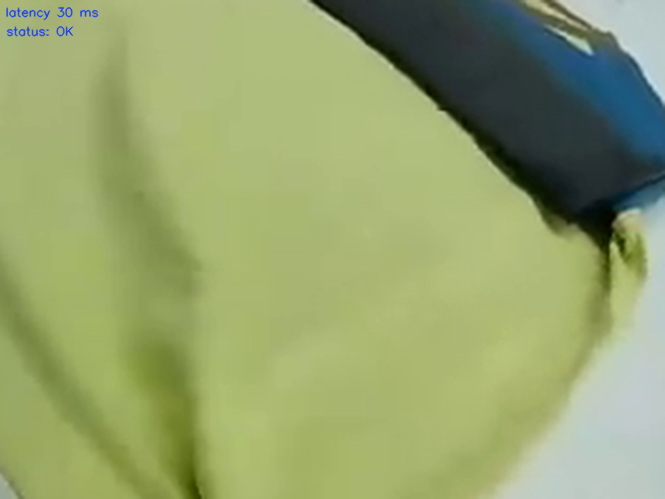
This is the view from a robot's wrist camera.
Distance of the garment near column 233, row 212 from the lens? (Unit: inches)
~6.4 inches.
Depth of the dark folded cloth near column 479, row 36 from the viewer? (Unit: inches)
~10.4 inches.
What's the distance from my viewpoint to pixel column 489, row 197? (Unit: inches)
~7.7 inches.
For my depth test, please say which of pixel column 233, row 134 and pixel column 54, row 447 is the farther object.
Pixel column 233, row 134.
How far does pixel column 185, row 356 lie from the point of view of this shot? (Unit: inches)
~5.2 inches.
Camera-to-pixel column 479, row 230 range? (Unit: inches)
~7.2 inches.
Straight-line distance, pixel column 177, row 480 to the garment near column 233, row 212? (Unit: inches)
~3.3 inches.
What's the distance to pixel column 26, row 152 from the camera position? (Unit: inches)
~6.4 inches.
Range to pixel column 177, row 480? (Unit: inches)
~4.6 inches.
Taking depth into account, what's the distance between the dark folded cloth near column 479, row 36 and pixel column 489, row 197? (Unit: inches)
~4.6 inches.
